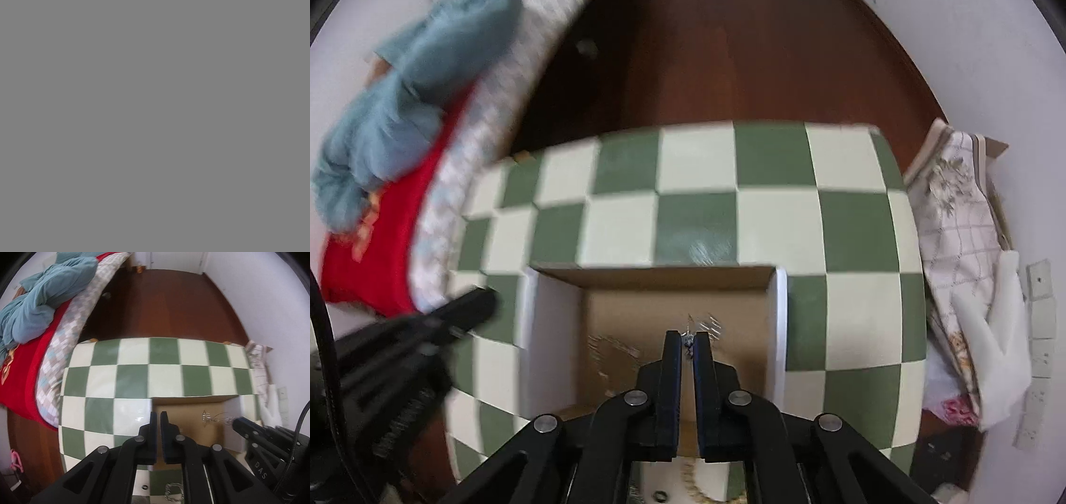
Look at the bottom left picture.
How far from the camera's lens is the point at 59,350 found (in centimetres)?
28.4

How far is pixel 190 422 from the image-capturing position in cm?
24.1

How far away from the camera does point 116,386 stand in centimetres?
25.9

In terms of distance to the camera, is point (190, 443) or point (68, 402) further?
point (68, 402)

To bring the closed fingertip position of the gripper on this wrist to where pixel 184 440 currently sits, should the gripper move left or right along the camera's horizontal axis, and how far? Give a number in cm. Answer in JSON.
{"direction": "right", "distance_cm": 2.0}

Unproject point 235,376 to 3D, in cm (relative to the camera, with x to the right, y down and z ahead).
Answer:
(22.1, -1.8, 27.6)

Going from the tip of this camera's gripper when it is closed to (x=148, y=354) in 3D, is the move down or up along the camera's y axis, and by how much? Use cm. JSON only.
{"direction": "up", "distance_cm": 10.5}

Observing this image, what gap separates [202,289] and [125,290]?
0.983 m

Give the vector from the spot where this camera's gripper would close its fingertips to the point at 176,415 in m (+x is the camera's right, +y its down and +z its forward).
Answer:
(0.044, 0.032, 0.114)

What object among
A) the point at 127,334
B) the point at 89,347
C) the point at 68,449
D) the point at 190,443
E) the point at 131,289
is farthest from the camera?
the point at 131,289

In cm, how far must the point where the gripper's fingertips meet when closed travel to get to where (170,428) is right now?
4.1

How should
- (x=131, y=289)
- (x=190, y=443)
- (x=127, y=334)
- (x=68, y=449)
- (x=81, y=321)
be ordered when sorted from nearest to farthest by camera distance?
1. (x=190, y=443)
2. (x=68, y=449)
3. (x=81, y=321)
4. (x=127, y=334)
5. (x=131, y=289)

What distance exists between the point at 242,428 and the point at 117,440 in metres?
0.234

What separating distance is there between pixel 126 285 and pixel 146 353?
1423mm

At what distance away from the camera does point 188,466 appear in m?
0.049

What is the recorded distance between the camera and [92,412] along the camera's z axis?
9.43 inches

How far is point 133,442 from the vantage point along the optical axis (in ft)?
0.233

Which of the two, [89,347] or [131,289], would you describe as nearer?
[89,347]

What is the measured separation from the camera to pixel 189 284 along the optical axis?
1.131m

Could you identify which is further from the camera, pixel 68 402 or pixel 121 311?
pixel 121 311

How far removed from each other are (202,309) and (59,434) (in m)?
1.365

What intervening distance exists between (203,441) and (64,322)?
58.1cm

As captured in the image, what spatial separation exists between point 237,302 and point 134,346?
51.09 inches

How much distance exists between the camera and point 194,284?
3.731 ft

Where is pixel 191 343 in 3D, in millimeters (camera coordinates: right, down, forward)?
(96, -108, 297)

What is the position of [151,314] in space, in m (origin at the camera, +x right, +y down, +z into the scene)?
(-0.040, -0.595, 0.902)

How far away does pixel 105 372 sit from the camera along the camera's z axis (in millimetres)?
267
